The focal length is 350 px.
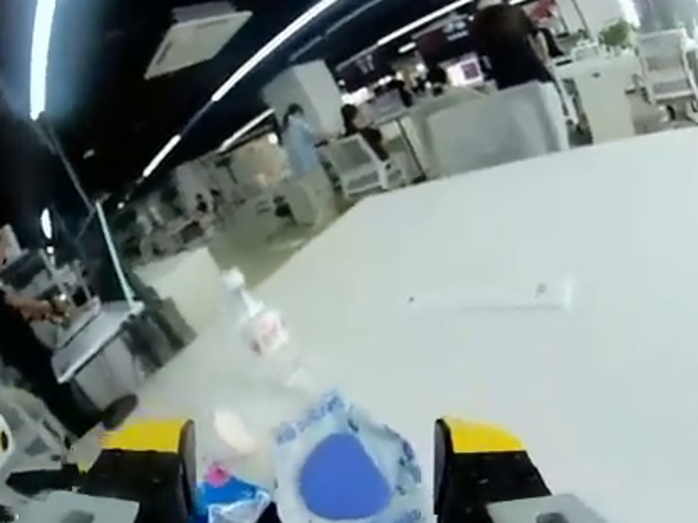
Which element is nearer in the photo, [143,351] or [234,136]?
[143,351]

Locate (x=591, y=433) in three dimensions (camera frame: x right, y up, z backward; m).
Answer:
(0.199, -0.135, -0.211)

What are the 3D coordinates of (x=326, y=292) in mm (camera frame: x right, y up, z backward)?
(-44, -61, -694)

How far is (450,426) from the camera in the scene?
0.102 m

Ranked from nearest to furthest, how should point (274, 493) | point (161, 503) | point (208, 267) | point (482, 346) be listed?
point (161, 503)
point (274, 493)
point (482, 346)
point (208, 267)

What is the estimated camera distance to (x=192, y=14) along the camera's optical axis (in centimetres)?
239.8

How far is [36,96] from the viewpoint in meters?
1.778

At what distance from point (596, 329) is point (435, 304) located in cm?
23.6

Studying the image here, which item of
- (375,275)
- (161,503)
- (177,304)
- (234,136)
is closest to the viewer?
(161,503)

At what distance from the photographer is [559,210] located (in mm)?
539

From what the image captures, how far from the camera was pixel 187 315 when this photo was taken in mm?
2067

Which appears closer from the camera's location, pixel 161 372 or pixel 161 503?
pixel 161 503

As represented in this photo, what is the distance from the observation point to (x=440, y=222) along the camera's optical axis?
74.9 cm

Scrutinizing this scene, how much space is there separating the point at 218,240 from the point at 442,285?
508.9 centimetres

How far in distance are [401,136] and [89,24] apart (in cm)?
321.2

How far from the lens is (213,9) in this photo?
100.82 inches

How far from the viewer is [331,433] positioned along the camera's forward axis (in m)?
0.338

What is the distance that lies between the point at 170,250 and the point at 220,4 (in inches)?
139.92

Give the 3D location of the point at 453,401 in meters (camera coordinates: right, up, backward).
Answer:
(0.106, -0.137, -0.322)

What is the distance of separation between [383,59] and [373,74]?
204 millimetres

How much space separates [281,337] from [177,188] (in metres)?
5.191

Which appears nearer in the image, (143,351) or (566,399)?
(566,399)

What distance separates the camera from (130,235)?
448.9 cm
